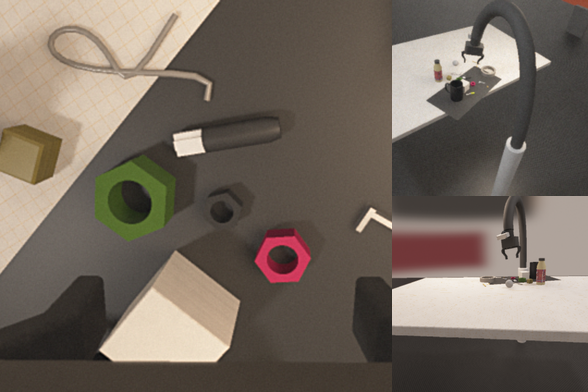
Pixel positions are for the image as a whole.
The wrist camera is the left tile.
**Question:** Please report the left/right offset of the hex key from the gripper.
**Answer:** 8.4 centimetres to the right

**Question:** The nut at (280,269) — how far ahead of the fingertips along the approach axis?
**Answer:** 12.3 centimetres

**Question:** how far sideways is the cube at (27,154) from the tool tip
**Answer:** 10.5 centimetres to the left

